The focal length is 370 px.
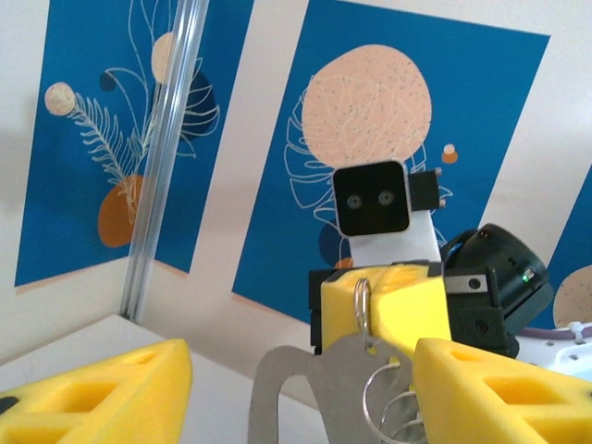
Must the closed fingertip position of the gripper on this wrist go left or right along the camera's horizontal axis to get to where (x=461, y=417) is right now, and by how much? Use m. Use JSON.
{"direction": "right", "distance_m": 0.030}

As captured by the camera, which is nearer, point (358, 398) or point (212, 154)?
point (358, 398)

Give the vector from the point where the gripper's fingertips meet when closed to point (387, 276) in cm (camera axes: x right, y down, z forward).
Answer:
(3.8, -1.1, 6.5)

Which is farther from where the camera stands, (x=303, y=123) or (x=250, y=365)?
(x=250, y=365)

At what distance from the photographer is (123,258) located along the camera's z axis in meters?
0.811

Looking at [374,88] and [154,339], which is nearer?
[374,88]

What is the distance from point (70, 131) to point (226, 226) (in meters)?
0.331

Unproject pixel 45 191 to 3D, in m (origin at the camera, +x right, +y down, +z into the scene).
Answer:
(-0.406, -0.049, 0.584)

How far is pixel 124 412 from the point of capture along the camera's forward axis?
6.1 cm

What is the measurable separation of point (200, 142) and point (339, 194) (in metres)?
0.632

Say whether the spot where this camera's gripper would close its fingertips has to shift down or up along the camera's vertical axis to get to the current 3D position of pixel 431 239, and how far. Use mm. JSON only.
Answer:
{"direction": "up", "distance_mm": 25}

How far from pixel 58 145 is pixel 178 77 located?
0.285 meters

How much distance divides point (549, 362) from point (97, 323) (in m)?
0.790

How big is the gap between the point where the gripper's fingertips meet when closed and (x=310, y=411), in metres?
0.673

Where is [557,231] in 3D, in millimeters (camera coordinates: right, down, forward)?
(432, 17, 597)

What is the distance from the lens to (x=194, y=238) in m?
0.810

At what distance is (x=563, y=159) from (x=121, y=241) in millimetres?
853

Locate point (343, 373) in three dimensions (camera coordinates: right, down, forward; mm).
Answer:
(18, 59, 140)

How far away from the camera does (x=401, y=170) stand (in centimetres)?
20.1

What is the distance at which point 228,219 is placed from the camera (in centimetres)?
78.0

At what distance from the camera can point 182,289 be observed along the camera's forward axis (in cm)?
83.2

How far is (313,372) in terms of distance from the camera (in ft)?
0.493

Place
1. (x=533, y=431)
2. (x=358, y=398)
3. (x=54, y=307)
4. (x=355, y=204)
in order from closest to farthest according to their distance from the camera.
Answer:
1. (x=533, y=431)
2. (x=358, y=398)
3. (x=355, y=204)
4. (x=54, y=307)

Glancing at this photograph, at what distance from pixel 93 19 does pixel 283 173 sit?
1.322 ft

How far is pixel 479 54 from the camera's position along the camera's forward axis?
1.996ft

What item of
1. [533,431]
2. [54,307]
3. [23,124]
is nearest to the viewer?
[533,431]

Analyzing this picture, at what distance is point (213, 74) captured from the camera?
0.755m
